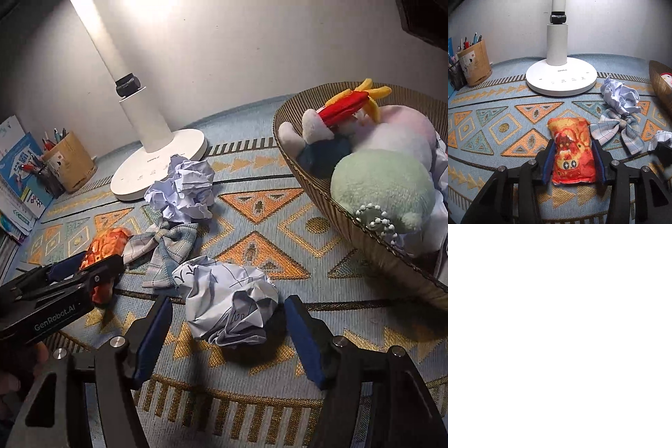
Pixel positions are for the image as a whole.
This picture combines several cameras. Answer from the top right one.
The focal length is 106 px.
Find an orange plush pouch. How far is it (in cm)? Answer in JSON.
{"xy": [572, 151], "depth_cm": 10.0}
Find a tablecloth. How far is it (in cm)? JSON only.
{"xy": [505, 124], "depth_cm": 13.8}
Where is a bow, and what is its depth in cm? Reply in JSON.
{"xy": [619, 127], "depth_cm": 13.7}
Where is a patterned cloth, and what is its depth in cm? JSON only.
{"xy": [488, 124], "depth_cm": 13.5}
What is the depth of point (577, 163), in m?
0.10
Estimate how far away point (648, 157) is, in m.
0.12
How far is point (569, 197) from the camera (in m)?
0.09
